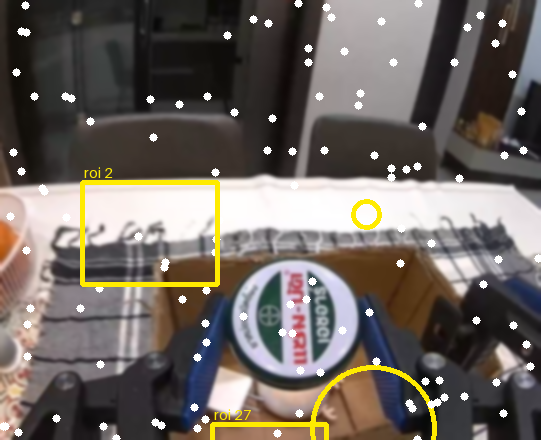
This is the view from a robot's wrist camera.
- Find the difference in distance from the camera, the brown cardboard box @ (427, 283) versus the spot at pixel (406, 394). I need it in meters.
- 0.196m
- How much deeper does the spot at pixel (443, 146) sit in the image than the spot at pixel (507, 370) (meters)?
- 2.318m
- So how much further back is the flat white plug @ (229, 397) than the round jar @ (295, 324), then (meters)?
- 0.151m
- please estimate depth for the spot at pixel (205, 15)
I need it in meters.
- 2.850m
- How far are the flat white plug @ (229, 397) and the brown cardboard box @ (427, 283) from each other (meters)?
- 0.208m
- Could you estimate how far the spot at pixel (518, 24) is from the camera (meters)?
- 1.785m
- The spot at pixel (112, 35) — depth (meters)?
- 1.115m
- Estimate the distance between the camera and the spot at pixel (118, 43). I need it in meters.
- 1.150m
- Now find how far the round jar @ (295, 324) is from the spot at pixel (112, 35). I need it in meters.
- 1.507m
